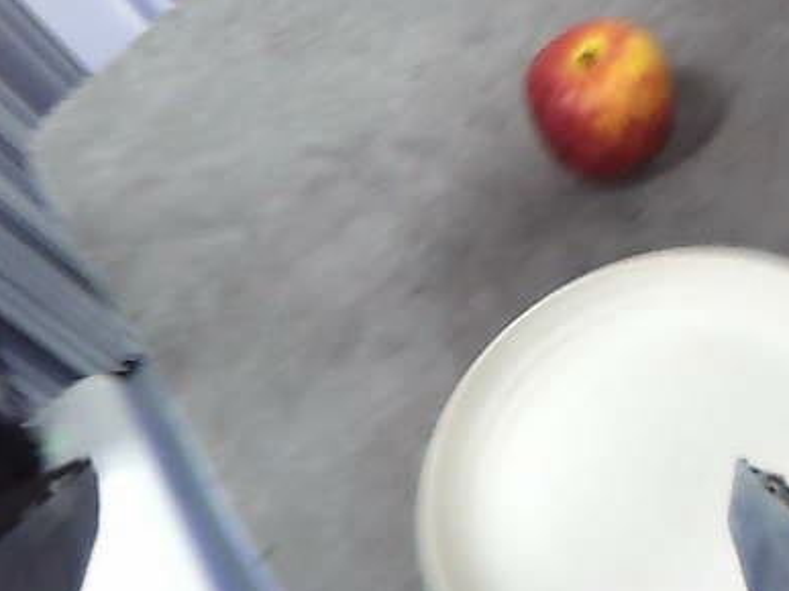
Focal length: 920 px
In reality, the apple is 67 mm wide.
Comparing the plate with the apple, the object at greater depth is the apple.
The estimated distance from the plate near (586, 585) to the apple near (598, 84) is 231 mm.
